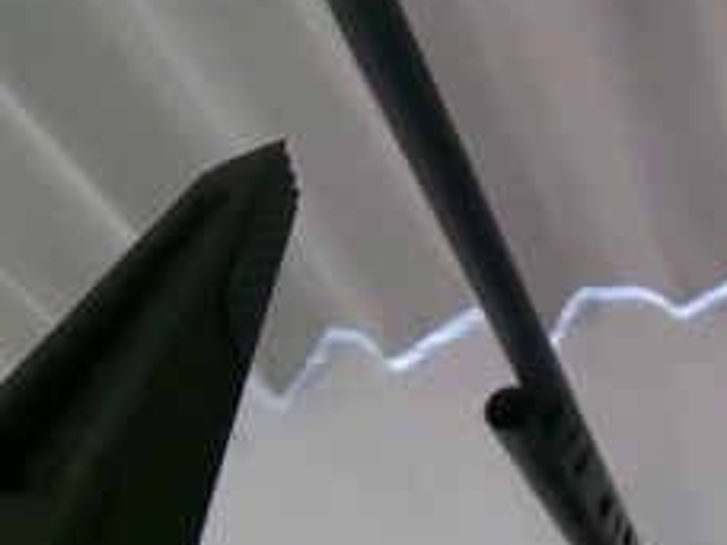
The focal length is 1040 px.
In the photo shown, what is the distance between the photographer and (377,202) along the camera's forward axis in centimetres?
130.9

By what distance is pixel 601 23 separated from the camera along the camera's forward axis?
1.053m

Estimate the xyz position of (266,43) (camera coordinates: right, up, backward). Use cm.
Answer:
(-9.7, 24.4, -114.0)

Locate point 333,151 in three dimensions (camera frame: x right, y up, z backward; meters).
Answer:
(-0.029, 0.142, -1.249)

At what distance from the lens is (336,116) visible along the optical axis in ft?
3.971

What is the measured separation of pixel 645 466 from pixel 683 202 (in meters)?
0.327

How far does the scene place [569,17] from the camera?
1.052 meters

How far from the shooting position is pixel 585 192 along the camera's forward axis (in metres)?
1.255

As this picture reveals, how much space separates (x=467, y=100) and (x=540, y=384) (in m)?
0.737

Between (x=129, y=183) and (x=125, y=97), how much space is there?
126 millimetres

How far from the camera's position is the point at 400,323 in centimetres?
148.2

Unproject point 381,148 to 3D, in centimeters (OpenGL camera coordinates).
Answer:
(2.5, 14.5, -123.3)

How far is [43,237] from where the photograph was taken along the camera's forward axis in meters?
1.381

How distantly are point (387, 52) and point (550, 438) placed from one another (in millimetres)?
234

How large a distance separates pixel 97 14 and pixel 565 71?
48.7 cm

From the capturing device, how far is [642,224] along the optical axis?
4.153 feet

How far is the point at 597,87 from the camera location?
1.118 m
